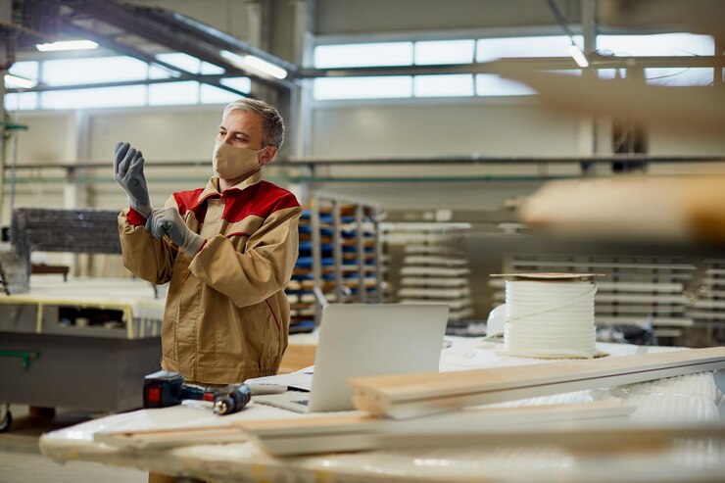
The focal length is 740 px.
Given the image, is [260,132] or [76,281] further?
[76,281]

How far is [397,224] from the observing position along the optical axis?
10.8 meters

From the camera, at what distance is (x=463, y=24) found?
39.7 feet

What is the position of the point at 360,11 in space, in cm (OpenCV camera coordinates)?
(-4, -392, 1262)

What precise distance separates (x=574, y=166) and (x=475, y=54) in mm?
11515

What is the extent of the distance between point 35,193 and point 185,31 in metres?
6.70

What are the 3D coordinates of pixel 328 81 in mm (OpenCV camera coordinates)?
(-588, -2778, 12891)

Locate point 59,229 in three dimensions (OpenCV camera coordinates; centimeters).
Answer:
(-232, -9, 568)

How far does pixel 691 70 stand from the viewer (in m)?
0.51

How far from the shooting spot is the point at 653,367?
2.25 meters

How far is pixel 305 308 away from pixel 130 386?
2.18 m

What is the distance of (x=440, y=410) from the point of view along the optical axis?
4.87ft

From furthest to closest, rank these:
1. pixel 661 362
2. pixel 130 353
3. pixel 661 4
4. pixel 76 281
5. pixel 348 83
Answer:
pixel 348 83, pixel 76 281, pixel 130 353, pixel 661 362, pixel 661 4

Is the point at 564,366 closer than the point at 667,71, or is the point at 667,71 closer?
the point at 667,71

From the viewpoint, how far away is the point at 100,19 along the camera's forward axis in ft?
26.3

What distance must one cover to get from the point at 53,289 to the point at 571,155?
305 inches

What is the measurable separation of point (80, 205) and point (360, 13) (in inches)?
249

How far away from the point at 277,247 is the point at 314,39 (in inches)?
445

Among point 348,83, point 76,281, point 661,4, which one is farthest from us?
point 348,83

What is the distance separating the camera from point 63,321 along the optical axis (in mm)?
5230

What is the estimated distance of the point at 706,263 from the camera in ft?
1.77

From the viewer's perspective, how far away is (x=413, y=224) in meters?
10.9

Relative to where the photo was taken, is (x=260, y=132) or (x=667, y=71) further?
(x=260, y=132)
